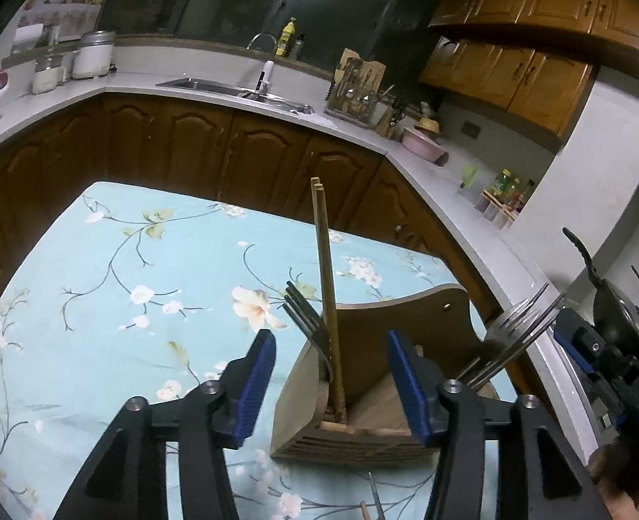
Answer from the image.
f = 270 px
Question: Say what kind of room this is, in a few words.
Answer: A home kitchen

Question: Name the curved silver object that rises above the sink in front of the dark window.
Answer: It is a kitchen faucet.

Question: Distance, the wooden holder at (371,343) to the flowered tablecloth at (120,299)? Reply in plain English.
Answer: A straight line from the wooden holder at (371,343) to the flowered tablecloth at (120,299) would be 0.262 m long.

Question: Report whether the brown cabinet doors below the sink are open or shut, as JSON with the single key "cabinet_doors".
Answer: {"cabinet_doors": "shut"}

